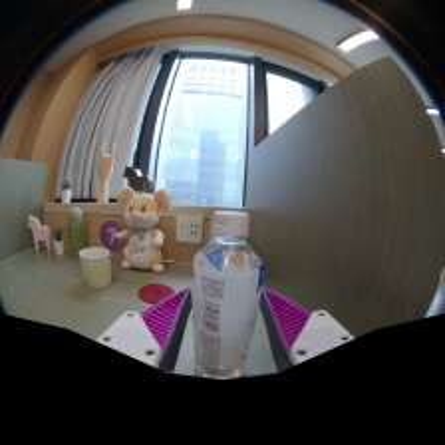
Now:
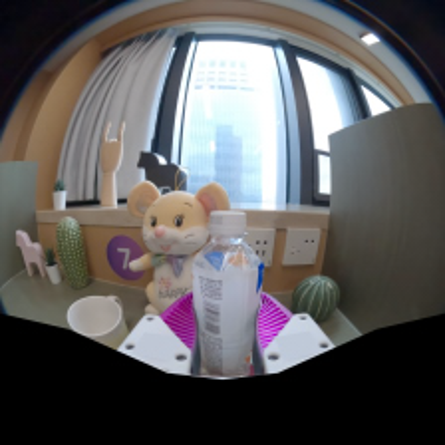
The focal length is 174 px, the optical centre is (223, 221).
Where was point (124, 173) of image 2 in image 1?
[113, 180]
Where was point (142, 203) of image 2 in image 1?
[125, 200]
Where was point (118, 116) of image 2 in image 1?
[109, 132]
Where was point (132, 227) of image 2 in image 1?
[118, 215]
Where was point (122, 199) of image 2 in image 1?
[111, 199]
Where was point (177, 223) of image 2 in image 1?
[142, 210]
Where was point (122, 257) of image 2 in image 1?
[110, 234]
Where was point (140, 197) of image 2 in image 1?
[124, 196]
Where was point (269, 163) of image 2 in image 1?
[229, 172]
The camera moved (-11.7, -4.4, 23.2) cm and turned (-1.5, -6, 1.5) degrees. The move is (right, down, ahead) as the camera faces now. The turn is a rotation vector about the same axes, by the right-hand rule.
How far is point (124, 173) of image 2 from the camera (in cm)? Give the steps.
Same point in image 1: (113, 180)
Lens distortion: too large to triangulate
Depth ≈ 65.9 cm
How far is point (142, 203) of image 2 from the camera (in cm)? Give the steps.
Same point in image 1: (125, 200)
Lens distortion: too large to triangulate
Depth ≈ 30.0 cm
